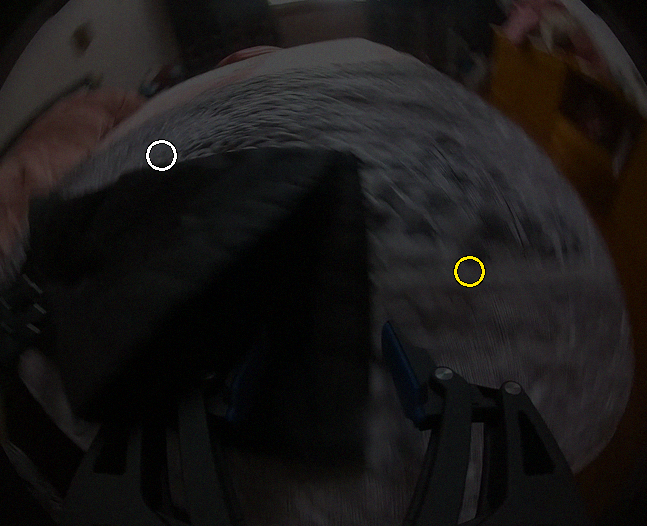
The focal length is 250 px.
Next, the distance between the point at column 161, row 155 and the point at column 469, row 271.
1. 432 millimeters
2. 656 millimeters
1

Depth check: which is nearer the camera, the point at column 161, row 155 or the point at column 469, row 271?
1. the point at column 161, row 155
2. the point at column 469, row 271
2

